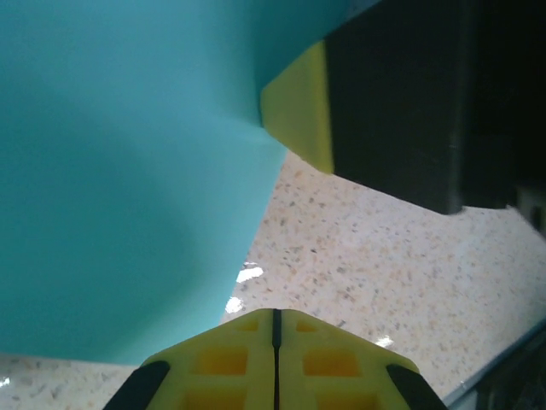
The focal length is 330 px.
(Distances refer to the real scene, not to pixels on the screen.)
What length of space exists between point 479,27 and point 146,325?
0.402 ft

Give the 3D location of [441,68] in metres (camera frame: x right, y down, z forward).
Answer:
(0.037, -0.030, 0.073)

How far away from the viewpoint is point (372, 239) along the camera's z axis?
16.6 cm

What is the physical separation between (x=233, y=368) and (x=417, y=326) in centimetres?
16.8

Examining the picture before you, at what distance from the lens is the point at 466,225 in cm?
21.6

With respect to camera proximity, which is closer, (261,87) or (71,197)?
(71,197)

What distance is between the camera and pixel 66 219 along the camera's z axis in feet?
0.30

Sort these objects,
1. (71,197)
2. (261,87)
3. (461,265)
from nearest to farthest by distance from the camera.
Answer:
(71,197) → (261,87) → (461,265)

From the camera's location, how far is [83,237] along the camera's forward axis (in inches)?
3.75

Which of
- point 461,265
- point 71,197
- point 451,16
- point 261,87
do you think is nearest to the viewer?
point 451,16

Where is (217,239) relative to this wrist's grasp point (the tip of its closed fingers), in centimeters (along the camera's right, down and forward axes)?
(-2.1, -2.2, 2.6)

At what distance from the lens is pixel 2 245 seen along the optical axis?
0.09 meters

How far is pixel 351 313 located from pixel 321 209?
59 mm

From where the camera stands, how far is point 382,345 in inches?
7.31

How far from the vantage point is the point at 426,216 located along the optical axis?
0.620 ft

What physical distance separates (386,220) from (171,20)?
5.10 inches

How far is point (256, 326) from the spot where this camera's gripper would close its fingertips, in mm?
17

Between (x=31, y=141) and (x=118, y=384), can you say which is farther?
(x=118, y=384)

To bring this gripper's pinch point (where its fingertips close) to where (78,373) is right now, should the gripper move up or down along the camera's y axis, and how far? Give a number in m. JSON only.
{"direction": "down", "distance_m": 0.017}

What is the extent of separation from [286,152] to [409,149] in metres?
0.06

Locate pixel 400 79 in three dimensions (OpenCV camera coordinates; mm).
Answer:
(30, -30, 78)

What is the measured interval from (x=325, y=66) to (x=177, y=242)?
7.1 cm

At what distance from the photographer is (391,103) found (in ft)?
0.26

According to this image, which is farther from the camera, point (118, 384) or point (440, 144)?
point (118, 384)

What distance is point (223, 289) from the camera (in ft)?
0.41

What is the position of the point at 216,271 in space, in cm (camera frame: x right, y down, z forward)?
(-2.1, 2.4, 12.1)

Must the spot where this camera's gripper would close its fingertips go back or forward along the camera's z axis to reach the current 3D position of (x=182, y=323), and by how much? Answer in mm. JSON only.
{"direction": "forward", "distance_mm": 24}
